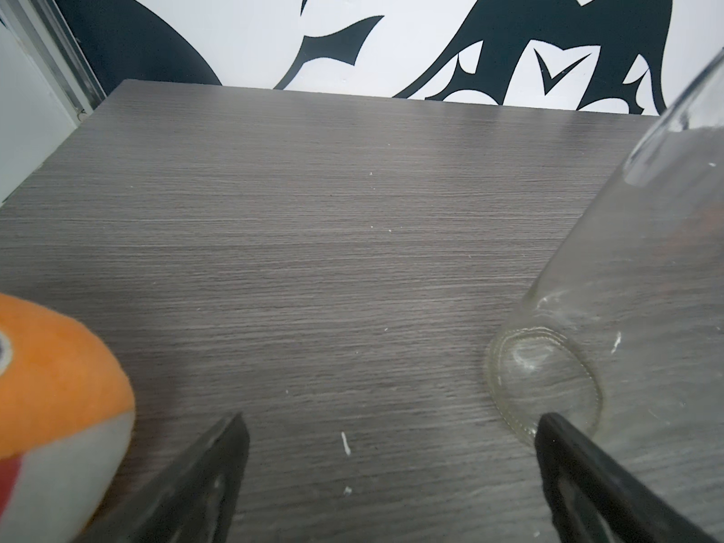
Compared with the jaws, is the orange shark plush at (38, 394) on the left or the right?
Left

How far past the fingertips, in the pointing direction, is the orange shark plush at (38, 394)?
Approximately 0.2in

